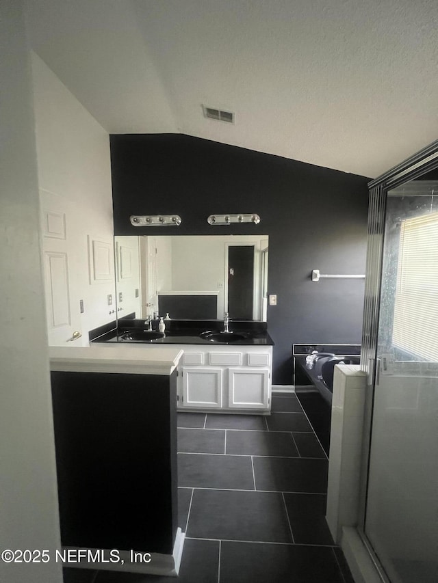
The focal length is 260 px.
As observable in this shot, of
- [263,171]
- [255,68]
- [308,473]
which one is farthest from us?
[263,171]

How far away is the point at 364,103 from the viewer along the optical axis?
1691 millimetres

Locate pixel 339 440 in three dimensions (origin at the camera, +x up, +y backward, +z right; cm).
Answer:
(-81, -143, 66)

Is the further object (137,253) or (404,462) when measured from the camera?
(137,253)

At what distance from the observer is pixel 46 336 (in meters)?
0.52

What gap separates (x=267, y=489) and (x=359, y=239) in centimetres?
267

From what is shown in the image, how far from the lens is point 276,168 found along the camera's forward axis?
9.81 ft

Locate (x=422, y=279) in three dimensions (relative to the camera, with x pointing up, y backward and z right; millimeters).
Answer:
(53, -1137, 876)

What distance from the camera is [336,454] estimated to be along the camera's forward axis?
147 cm

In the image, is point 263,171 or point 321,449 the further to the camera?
point 263,171

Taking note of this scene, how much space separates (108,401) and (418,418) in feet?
4.50

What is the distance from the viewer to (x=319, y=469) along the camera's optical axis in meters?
2.01

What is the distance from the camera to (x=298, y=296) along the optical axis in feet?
10.4

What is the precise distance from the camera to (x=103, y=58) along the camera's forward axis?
1789mm

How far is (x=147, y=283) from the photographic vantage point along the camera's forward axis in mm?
3166

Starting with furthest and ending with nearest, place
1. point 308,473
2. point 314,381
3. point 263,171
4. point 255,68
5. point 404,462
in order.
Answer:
1. point 263,171
2. point 314,381
3. point 308,473
4. point 255,68
5. point 404,462

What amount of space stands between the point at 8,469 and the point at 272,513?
69.8 inches

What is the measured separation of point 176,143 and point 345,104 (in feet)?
6.10

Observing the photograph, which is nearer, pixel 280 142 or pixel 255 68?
pixel 255 68

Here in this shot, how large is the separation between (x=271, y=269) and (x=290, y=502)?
217cm

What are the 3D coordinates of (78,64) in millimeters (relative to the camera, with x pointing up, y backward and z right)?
(1591, -1851, -985)

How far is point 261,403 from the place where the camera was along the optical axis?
2709mm

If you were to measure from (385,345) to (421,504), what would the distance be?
657 millimetres
